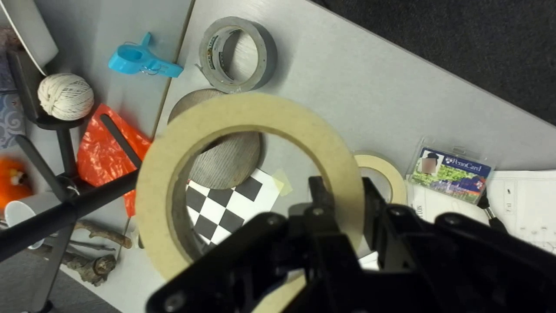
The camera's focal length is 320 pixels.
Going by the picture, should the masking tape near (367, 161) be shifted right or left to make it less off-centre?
Left.

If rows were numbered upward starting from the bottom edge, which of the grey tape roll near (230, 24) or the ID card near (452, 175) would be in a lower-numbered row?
The ID card.

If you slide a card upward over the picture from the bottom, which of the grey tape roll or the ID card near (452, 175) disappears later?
The grey tape roll.

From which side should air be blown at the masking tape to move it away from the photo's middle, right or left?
Left.

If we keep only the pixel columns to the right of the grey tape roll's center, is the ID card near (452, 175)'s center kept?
Yes.

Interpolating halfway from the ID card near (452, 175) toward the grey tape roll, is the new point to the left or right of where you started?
Left.

